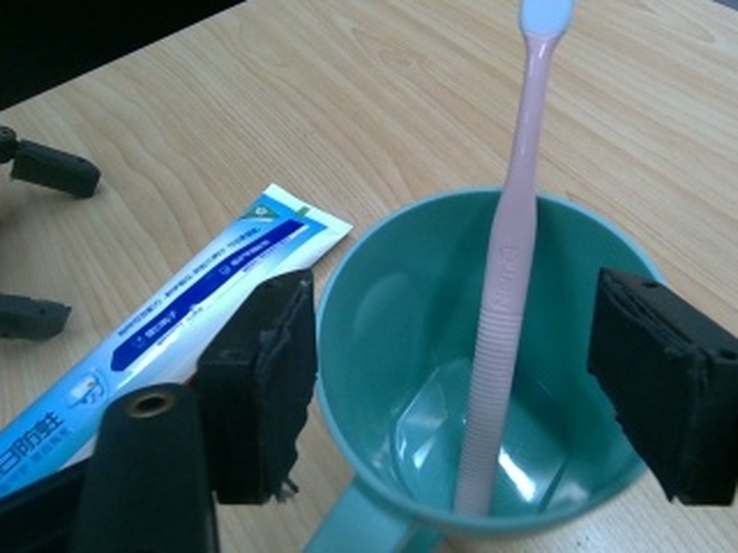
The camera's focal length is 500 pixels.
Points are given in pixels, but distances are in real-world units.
[request] how far apart the point at [706, 139] and the point at [125, 445]
[reply] 31.4 cm
[request] What depth would a depth sensor at the camera report for the point at [688, 473]?
[reply] 6.9 cm
[request] quick q: the point at [706, 139] under 20 cm from the cam?
[reply] nope
[request] Say how far the point at [44, 321] is from the point at [469, 473].
[reply] 20.7 cm
